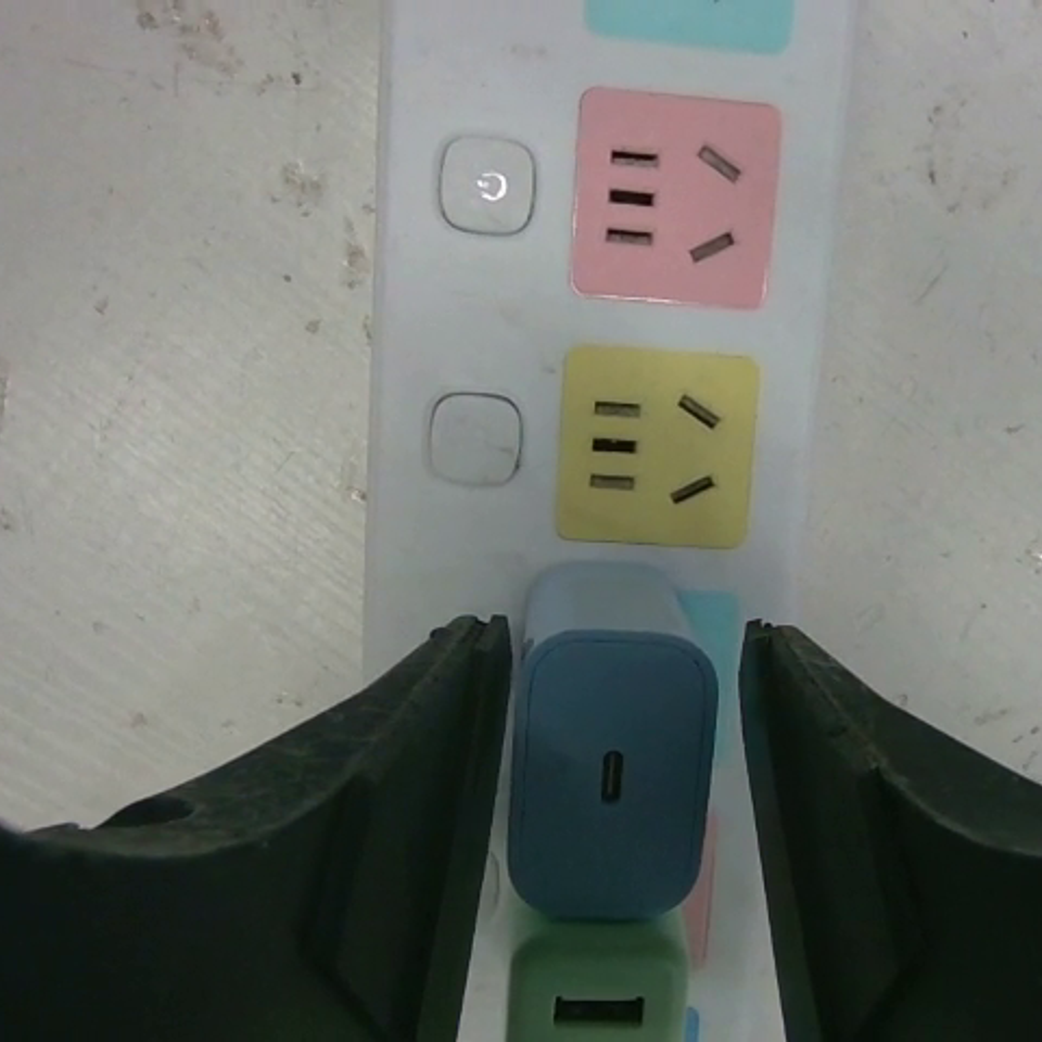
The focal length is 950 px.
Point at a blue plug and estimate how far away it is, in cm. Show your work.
Location: (617, 678)
Edges: (516, 735), (713, 751)
Apparent size = √((713 - 516)² + (751 - 735)²) = 198 px
Real size ≈ 2.7 cm
Depth = focal length · real size / apparent size = 950 · 2.7 / 198 = 13.0 cm
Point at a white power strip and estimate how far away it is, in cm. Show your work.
Location: (611, 131)
Edges: (373, 329), (822, 344)
Apparent size = √((822 - 373)² + (344 - 329)²) = 449 px
Real size ≈ 7.7 cm
Depth = focal length · real size / apparent size = 950 · 7.7 / 449 = 16.3 cm
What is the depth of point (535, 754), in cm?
12.8
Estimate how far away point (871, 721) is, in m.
0.098
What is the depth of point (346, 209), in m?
0.182
